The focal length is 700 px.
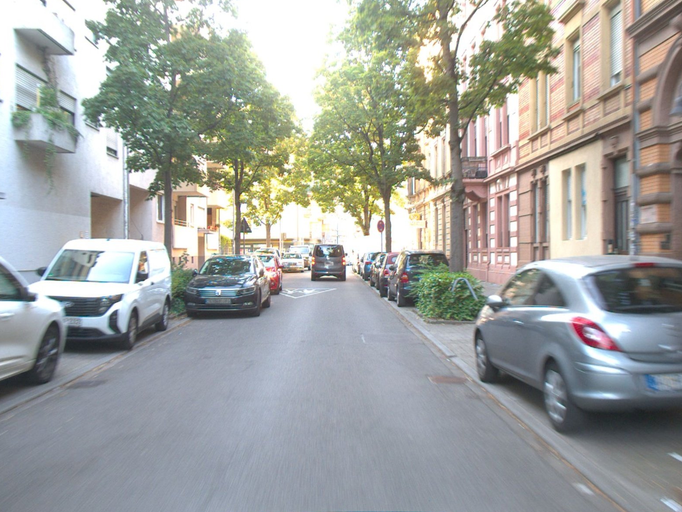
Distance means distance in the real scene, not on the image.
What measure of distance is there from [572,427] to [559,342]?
27.1 inches

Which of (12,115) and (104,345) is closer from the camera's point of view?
(104,345)

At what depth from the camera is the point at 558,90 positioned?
20.8 m

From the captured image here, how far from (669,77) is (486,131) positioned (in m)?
17.1

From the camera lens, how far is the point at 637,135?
15.2 metres

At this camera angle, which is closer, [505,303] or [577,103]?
[505,303]

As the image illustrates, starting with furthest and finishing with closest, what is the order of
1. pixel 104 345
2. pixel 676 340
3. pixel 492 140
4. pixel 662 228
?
pixel 492 140 > pixel 662 228 > pixel 104 345 > pixel 676 340

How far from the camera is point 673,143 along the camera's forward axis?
46.7 ft

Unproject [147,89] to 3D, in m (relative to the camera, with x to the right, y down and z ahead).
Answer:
(-4.92, -4.03, 17.88)

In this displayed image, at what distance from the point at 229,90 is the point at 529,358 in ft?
49.3

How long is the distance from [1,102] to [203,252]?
2905cm

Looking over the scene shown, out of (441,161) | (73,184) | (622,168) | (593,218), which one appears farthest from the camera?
(441,161)

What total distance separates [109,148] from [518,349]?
73.1ft

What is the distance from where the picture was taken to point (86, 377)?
970 cm

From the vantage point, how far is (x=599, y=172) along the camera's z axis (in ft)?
57.5

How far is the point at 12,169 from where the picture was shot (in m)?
18.2

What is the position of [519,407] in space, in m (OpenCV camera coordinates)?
(1.86, 1.50, 7.30)

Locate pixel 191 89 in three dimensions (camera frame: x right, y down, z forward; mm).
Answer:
(-4308, -4555, 20218)

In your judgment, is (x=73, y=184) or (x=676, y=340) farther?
(x=73, y=184)

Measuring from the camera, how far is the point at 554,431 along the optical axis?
6.31m

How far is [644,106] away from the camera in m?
14.8

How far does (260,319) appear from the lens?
17.2 metres

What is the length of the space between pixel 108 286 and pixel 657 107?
11208mm
